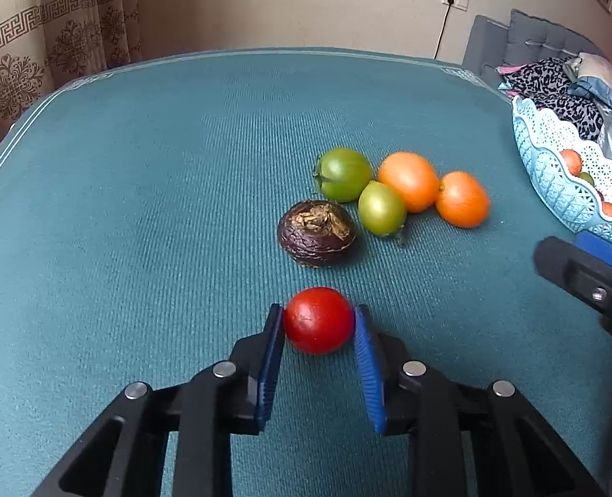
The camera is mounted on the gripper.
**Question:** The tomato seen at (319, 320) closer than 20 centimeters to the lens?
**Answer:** Yes

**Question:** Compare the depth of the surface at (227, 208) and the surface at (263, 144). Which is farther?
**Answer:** The surface at (263, 144)

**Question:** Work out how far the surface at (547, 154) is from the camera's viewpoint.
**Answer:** ~16.0 centimeters

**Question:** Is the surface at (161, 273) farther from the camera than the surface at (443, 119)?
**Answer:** No

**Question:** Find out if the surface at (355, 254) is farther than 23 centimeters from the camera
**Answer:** No

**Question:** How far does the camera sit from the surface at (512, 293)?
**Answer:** ~15.7 centimeters

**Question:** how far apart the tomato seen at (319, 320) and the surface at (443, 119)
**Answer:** ~29.0 centimeters

